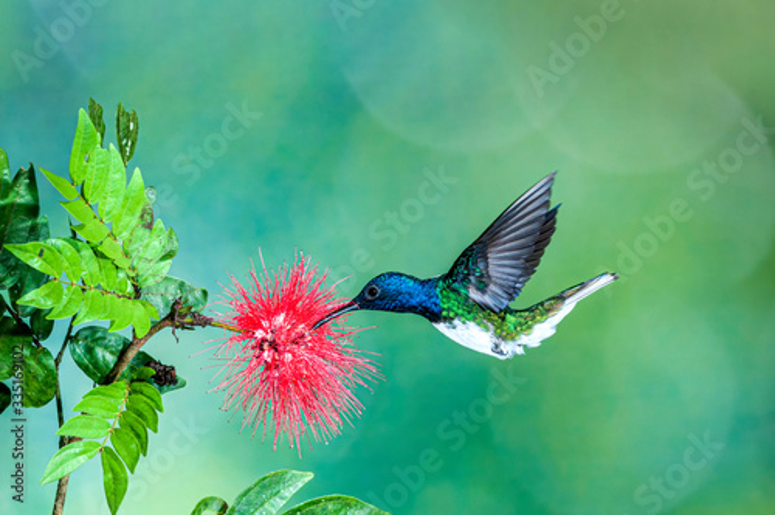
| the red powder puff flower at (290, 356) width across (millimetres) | 63 |
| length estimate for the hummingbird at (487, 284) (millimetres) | 113 |
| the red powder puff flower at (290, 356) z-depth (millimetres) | 371 |
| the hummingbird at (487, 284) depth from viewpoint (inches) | 17 |
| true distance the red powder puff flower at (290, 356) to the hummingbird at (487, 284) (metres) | 0.09 |
